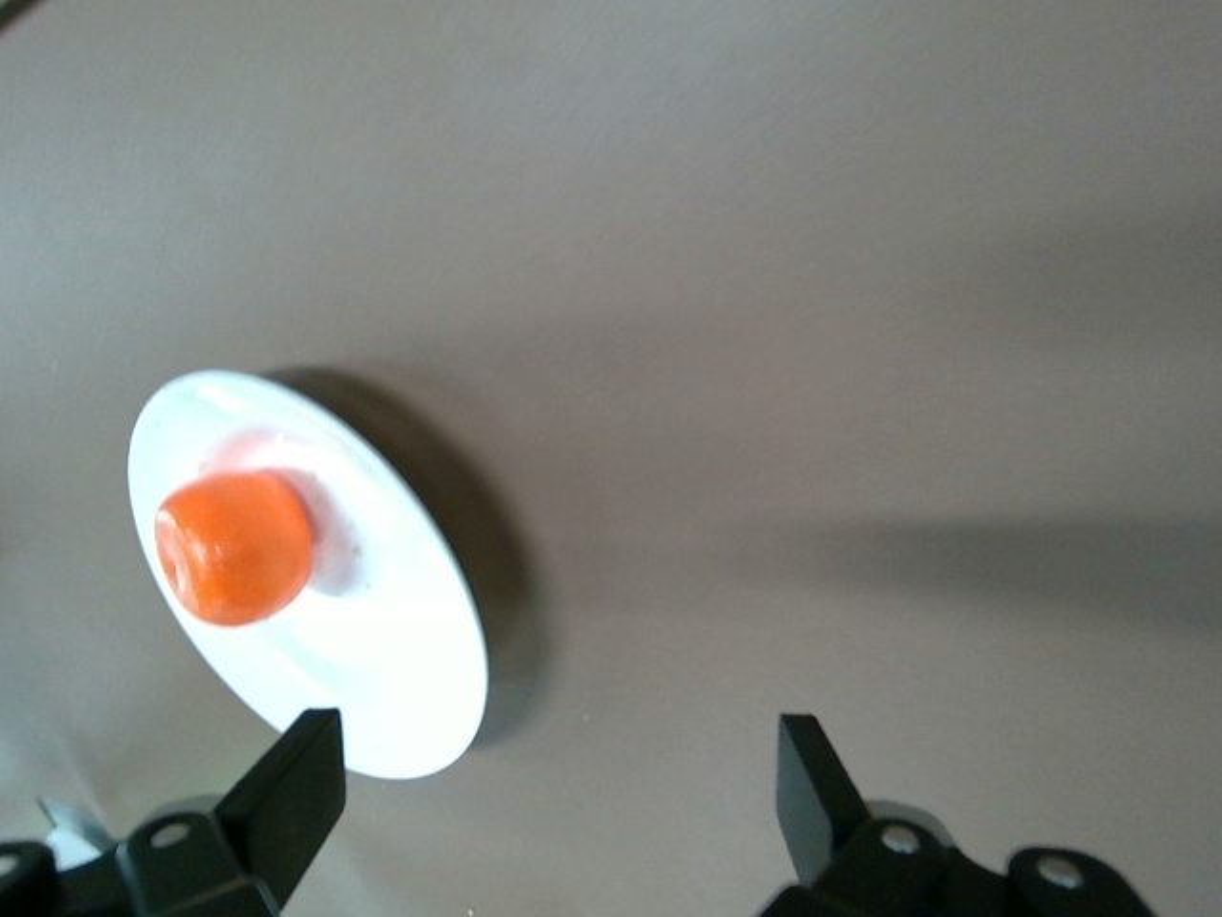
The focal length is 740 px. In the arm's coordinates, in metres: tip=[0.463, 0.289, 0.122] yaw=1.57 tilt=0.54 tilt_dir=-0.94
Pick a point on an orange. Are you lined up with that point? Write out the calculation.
Orange: pixel (235, 535)
Where the gripper would land: (730, 498)
Error right in the image ≈ -0.208 m
Error up in the image ≈ -0.039 m
Image right, in the arm's axes = (cos(yaw), sin(yaw)) = (cos(1.57), sin(1.57)) = (0.001, 1.000)
Image up, in the arm's axes = (-sin(yaw), cos(yaw)) = (-1.000, 0.001)
Move = error right × image right + error up × image up = -0.208 × (0.001, 1.000) + (-0.039) × (-1.000, 0.001) = (0.039, -0.208) m
Target = tip + move = (0.463, 0.289) + (0.039, -0.208) = (0.502, 0.081) m
Distance to move = √(0.039² + (-0.208)²) = 0.212 m
Lined up (within 0.02 m)? 0.212 ≥ 0.02, so no
